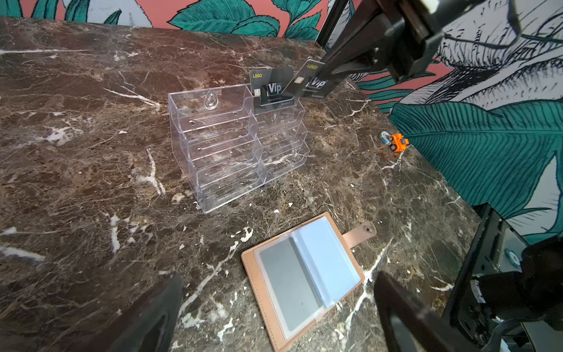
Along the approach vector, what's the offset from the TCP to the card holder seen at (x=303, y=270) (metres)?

around 0.113m

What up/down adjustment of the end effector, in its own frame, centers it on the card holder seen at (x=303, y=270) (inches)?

down: 5.4in

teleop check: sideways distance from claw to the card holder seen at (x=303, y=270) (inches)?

right: 1.4in

